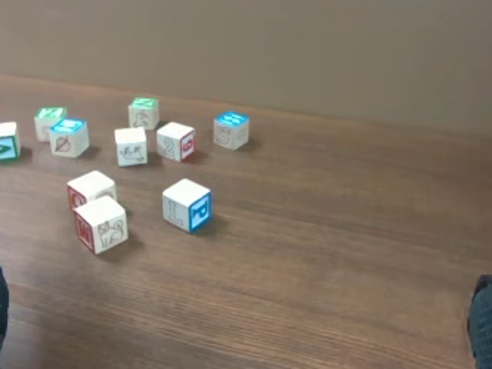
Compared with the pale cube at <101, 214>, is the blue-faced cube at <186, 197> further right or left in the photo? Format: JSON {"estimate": "right"}
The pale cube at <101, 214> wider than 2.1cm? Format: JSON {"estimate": true}
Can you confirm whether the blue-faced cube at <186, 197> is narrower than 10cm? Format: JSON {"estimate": true}
